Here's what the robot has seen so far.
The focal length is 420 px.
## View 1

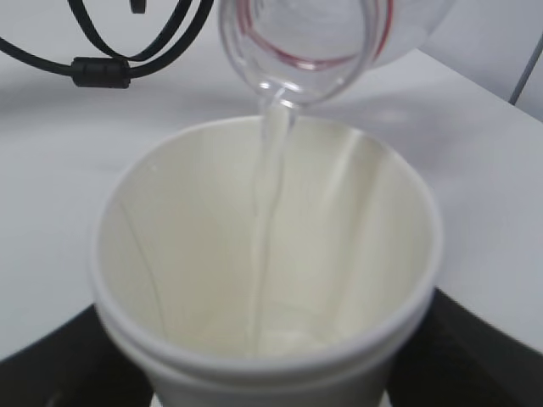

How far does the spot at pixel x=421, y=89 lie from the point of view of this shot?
14.8 in

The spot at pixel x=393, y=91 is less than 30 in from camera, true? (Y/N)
Y

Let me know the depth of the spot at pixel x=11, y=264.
8.5 in

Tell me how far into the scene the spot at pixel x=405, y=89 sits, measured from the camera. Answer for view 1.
14.8 in

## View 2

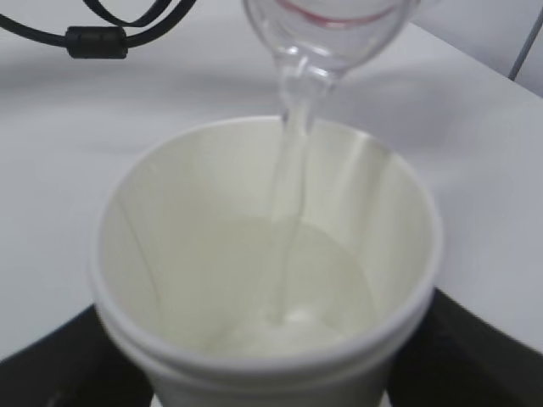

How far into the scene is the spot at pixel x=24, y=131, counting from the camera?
11.2 in

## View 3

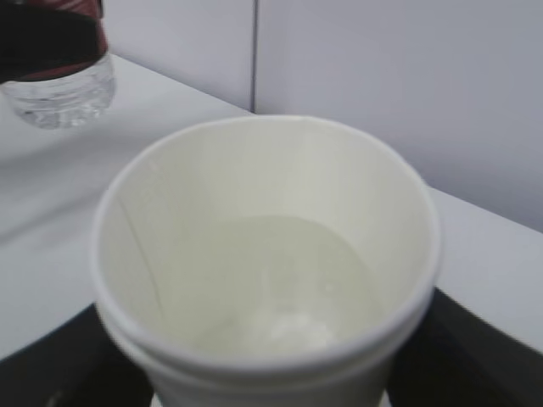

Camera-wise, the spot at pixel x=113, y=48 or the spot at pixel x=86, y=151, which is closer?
the spot at pixel x=86, y=151

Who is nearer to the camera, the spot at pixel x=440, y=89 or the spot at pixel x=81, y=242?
the spot at pixel x=81, y=242

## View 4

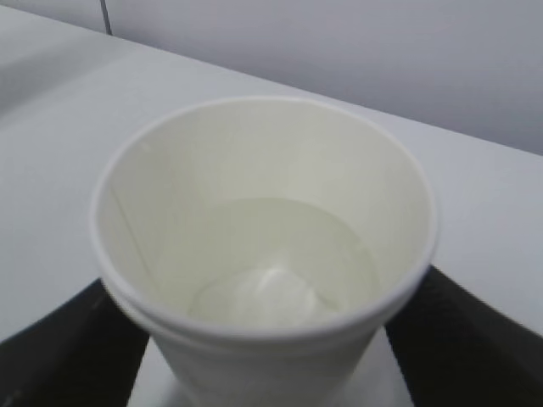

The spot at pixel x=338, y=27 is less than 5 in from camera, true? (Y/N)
N

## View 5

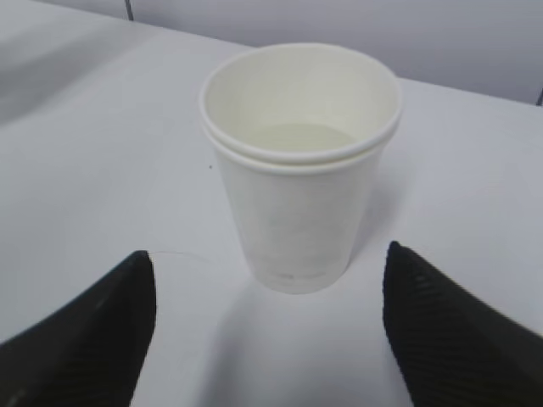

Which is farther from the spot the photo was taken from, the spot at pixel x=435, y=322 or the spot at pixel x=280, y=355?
the spot at pixel x=280, y=355

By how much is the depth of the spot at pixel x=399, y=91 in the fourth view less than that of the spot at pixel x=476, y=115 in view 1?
2.1 in

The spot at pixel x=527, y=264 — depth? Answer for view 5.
7.4 in

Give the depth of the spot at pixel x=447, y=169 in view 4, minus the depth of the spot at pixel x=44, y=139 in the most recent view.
-2.7 in

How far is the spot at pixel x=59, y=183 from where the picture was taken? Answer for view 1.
10.5 in

